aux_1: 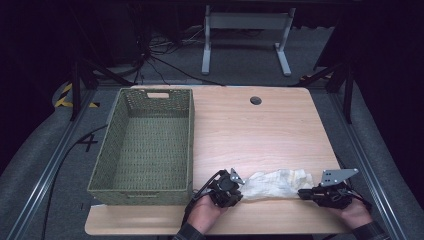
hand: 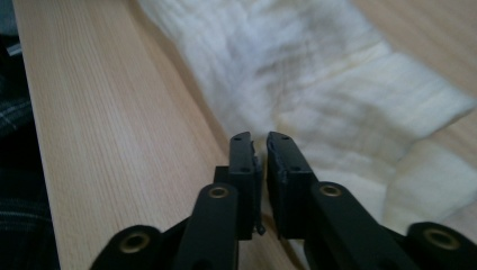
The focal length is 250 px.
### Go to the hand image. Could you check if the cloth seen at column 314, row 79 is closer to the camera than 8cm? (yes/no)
No

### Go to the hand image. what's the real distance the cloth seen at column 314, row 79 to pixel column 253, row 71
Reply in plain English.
Between the cloth seen at column 314, row 79 and pixel column 253, row 71, the distance is 3.4cm.

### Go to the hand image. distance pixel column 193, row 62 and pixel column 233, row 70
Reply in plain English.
Taking depth into account, pixel column 193, row 62 and pixel column 233, row 70 are 3.0cm apart.

